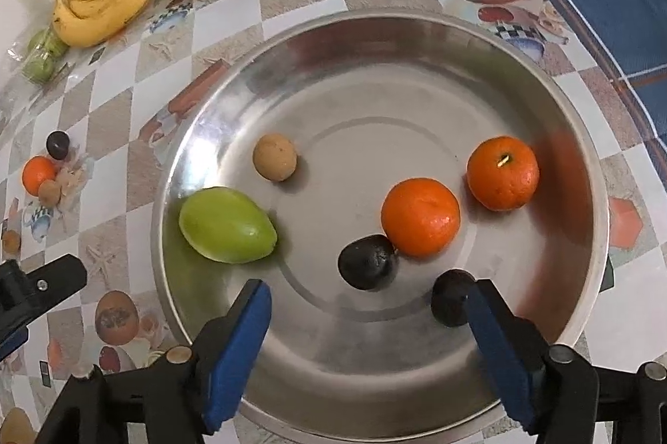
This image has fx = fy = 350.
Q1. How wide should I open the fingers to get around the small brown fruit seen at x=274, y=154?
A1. I'd estimate 2.6 cm.

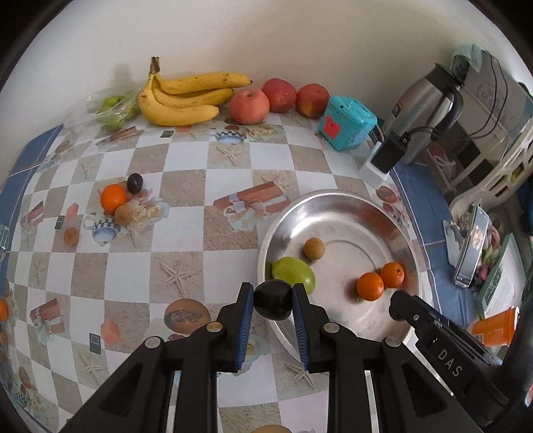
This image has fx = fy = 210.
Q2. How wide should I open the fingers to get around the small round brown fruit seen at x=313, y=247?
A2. I'd estimate 2.6 cm.

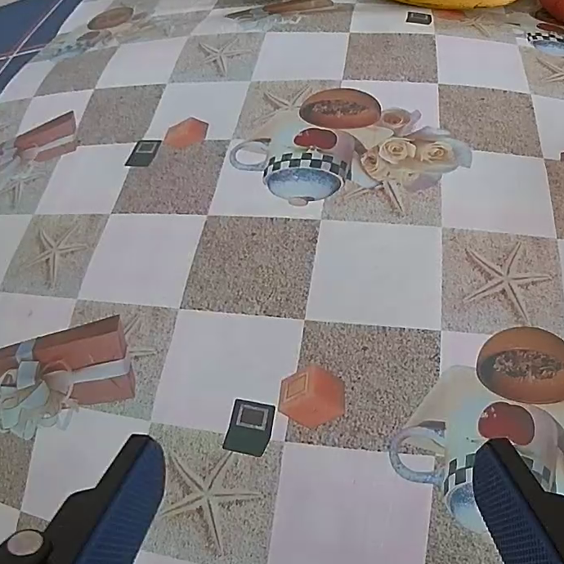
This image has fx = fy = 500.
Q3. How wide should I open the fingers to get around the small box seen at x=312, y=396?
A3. I'd estimate 3.1 cm.

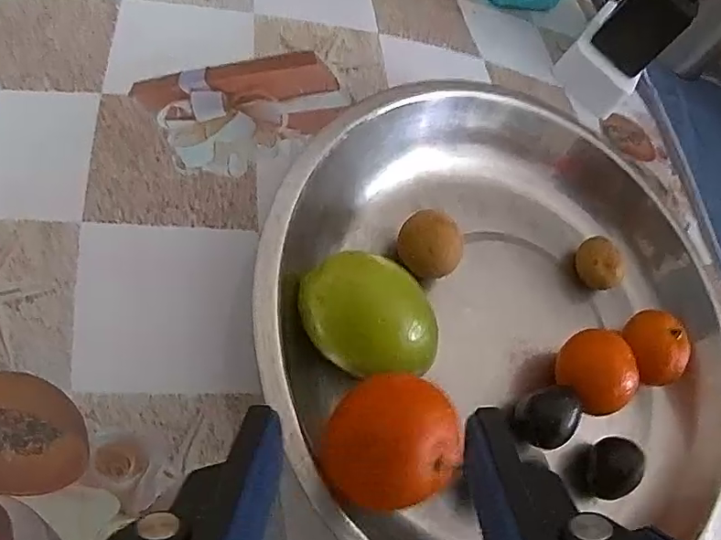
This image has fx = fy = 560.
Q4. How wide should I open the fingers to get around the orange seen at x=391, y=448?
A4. I'd estimate 4.1 cm.

